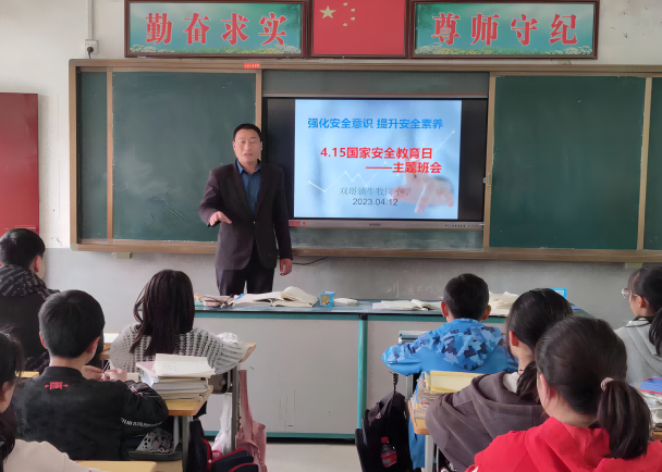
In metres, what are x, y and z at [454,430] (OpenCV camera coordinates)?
(0.30, 0.48, 1.54)

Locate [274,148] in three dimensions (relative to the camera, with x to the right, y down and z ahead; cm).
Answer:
(-37, -57, 410)

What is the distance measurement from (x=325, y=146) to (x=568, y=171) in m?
1.56

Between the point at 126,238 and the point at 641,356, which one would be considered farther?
the point at 126,238

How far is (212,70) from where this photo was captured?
4.04 meters

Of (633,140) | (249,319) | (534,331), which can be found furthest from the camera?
(633,140)

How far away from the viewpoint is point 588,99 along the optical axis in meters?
3.99

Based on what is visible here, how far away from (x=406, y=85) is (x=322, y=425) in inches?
85.7

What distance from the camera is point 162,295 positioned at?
77.0 inches

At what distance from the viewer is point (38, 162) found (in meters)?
4.21

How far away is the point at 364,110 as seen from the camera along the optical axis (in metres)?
4.06

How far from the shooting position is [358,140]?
4085 millimetres

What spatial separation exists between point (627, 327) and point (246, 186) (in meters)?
2.32

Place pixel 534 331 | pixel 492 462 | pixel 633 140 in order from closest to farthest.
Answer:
pixel 492 462 → pixel 534 331 → pixel 633 140

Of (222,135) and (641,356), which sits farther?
(222,135)

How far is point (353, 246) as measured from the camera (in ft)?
13.6

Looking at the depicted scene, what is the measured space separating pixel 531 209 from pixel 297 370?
6.36 feet

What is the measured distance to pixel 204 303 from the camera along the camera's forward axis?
10.1 ft

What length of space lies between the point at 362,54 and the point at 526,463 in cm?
343

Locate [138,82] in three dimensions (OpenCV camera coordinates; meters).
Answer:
(-1.24, -0.99, 4.05)

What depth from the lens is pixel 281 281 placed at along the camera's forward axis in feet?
14.0

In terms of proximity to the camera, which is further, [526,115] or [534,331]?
[526,115]

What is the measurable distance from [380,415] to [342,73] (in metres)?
2.45
